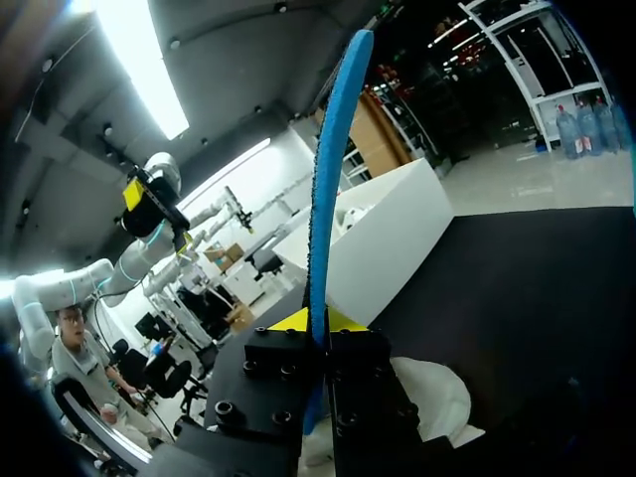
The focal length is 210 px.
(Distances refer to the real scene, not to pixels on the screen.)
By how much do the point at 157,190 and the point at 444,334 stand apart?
1.505ft

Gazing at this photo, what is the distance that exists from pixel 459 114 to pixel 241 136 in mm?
4609

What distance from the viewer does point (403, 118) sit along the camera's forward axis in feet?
8.721

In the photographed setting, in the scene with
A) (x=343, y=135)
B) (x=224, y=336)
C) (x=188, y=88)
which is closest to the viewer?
(x=343, y=135)

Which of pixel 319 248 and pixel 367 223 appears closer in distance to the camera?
pixel 319 248

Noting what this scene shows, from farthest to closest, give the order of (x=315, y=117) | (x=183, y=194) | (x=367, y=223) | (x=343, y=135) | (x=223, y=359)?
(x=315, y=117)
(x=183, y=194)
(x=223, y=359)
(x=367, y=223)
(x=343, y=135)

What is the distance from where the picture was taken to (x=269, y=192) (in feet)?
14.789

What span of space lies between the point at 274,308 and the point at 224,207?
115.0cm

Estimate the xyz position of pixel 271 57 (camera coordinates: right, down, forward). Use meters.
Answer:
(-0.827, -3.069, 2.612)

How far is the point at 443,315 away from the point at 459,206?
206.8cm

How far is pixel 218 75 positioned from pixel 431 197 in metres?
3.597

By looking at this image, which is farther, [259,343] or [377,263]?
[377,263]

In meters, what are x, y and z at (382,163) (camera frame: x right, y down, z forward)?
(0.999, -1.136, 3.139)

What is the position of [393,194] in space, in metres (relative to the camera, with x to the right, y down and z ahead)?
(0.115, -0.063, 0.312)

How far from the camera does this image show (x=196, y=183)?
405.0 centimetres

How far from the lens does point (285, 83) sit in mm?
3800

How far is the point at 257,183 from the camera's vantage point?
4449mm

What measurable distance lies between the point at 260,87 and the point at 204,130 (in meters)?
1.460

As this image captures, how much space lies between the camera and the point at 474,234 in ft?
0.962

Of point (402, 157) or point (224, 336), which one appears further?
point (402, 157)

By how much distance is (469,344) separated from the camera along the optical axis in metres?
0.159

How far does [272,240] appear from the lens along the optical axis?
2.220 meters

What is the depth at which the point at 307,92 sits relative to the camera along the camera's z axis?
12.848ft
